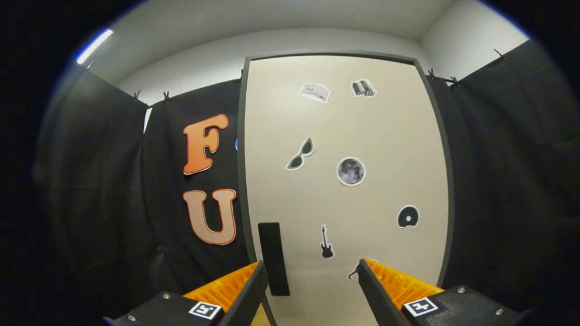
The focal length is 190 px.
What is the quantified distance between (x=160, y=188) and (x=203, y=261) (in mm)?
575

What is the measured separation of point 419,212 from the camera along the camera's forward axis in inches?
10.06

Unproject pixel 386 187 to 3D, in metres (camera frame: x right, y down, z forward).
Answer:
(0.150, 0.042, 0.269)

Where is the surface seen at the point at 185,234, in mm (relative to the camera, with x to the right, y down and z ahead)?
(-636, 456, 954)

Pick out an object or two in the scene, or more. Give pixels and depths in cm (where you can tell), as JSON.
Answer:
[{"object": "shoe cabinet door", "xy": [364, 141], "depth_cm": 28.6}, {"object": "guitar sticker", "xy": [324, 245]}]

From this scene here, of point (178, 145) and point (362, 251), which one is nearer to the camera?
point (362, 251)

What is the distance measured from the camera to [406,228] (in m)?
0.253

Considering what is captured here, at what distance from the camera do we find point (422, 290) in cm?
6.5

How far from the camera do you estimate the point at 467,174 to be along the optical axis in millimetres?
650

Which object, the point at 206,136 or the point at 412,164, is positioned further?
the point at 206,136

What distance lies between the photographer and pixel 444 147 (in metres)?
0.270

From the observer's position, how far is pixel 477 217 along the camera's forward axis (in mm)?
546

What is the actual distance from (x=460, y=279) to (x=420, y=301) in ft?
3.674

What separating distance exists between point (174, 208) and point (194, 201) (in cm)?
19.0

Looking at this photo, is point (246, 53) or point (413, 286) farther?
point (246, 53)

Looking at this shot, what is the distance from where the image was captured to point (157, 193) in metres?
0.992

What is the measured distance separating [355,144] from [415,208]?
158 mm

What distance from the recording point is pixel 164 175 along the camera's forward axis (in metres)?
1.016
